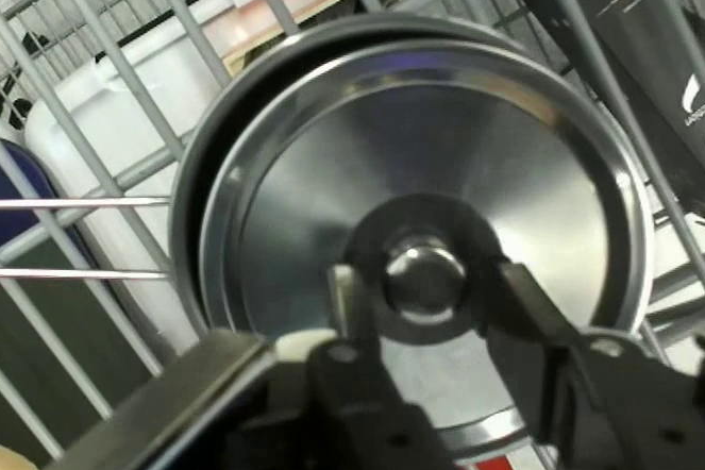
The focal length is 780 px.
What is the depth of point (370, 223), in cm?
18.1
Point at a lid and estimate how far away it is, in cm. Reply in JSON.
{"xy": [431, 160], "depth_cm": 18.0}
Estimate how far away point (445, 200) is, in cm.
18.1
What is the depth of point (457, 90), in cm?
17.7
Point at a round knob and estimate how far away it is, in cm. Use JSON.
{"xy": [425, 271], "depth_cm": 17.0}
